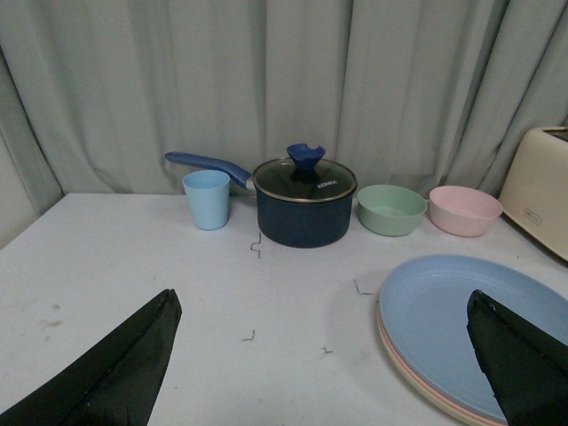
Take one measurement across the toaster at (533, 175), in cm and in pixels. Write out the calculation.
Actual size ≈ 18.2 cm
Endpoints: (533, 129), (533, 236)
Size in pixels = 236 − 129 = 107 px
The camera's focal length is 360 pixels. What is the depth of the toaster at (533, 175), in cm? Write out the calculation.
Distance = focal length × actual size / size in pixels = 360 × 18.2 / 107 = 61.2 cm
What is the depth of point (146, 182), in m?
0.681
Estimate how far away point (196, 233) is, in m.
0.591
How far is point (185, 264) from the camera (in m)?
0.525
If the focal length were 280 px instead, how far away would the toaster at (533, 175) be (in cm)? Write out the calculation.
Distance = focal length × actual size / size in pixels = 280 × 18.2 / 107 = 47.6 cm
